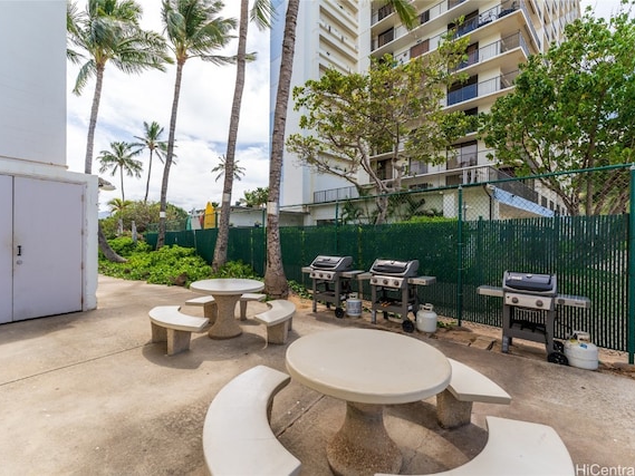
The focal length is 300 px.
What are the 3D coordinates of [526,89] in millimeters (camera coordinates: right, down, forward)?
(6903, -4915, 10134)

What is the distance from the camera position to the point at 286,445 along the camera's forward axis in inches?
86.7

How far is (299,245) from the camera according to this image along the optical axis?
8.13 m

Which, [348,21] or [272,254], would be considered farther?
[348,21]

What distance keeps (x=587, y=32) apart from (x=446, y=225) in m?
9.65

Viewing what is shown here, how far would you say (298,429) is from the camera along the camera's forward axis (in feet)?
7.87

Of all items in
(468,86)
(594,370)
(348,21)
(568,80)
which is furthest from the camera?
(348,21)

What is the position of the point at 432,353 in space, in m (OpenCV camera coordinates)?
(0.83, 0.84, 2.20)

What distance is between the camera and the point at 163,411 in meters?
2.57

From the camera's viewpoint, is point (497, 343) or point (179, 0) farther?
point (179, 0)

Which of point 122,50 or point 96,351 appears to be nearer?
point 96,351

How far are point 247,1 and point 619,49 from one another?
11.0 m

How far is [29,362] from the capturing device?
3447 millimetres

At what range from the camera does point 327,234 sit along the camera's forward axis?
24.2 feet

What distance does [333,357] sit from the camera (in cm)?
207

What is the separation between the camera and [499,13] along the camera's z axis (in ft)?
59.4

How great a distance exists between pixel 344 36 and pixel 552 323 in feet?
94.0

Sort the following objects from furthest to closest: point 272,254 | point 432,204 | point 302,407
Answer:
1. point 432,204
2. point 272,254
3. point 302,407

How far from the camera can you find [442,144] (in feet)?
39.5

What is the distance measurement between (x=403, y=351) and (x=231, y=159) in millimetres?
9086

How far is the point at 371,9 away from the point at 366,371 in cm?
2836

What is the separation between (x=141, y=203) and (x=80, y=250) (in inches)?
977

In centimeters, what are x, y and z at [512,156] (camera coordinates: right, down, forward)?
(718, -300, 1126)
